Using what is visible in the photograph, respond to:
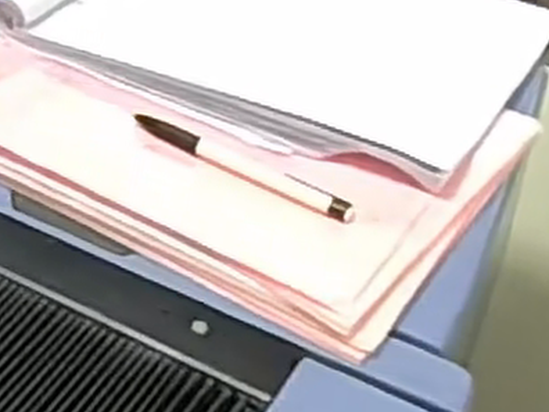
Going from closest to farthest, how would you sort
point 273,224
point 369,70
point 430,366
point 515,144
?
1. point 430,366
2. point 273,224
3. point 515,144
4. point 369,70

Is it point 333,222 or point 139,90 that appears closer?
point 333,222

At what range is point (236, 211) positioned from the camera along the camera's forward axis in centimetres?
56.5

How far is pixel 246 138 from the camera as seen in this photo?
604mm

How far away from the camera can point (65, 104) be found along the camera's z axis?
2.011 ft

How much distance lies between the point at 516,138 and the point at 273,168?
0.494 ft

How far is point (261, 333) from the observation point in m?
0.510

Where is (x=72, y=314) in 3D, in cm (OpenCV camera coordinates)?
(-9.6, 5.1, 50.3)

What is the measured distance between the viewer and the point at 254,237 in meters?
0.552

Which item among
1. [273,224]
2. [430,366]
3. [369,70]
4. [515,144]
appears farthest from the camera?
[369,70]

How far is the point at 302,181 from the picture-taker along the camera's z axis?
0.577 m

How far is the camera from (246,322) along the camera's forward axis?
1.689ft

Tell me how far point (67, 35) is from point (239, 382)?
292mm

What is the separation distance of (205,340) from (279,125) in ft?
0.515

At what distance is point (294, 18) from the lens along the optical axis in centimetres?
74.1

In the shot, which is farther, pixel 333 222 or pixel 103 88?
pixel 103 88

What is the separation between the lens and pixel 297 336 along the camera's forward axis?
507 mm

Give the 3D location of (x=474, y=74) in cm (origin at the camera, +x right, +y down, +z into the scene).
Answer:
(12.6, -8.4, 68.6)

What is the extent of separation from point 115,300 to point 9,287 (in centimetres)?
5.3

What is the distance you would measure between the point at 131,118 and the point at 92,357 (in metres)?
0.166

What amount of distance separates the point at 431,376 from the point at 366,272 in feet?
0.202

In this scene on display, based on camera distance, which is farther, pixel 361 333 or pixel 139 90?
pixel 139 90

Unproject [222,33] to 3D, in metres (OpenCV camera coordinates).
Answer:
(-0.035, -0.116, 0.717)
